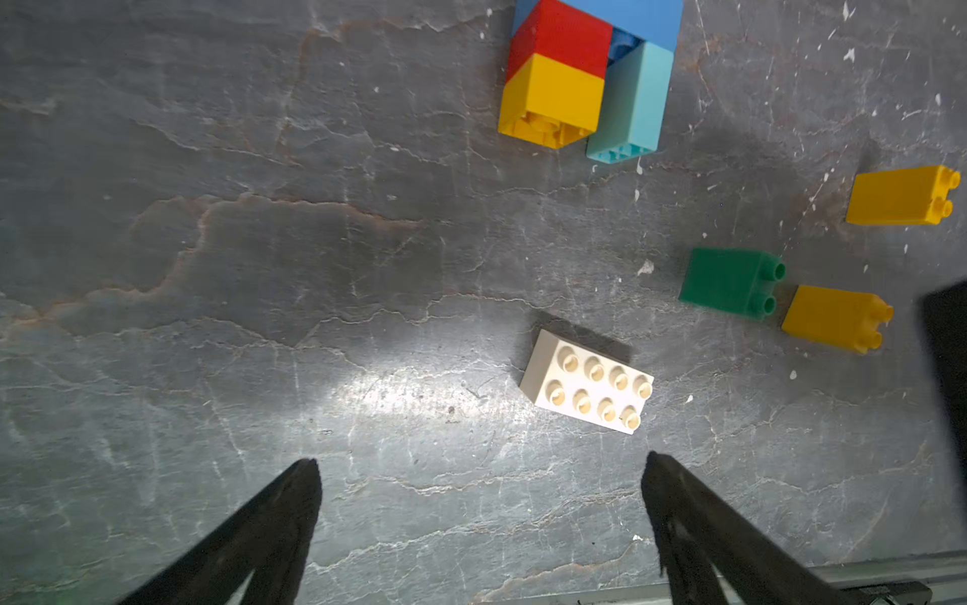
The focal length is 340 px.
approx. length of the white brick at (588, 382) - 6.6 cm.
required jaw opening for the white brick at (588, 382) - 3.2 cm.
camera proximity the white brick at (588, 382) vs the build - The build.
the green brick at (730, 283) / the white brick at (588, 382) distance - 9.1 cm.
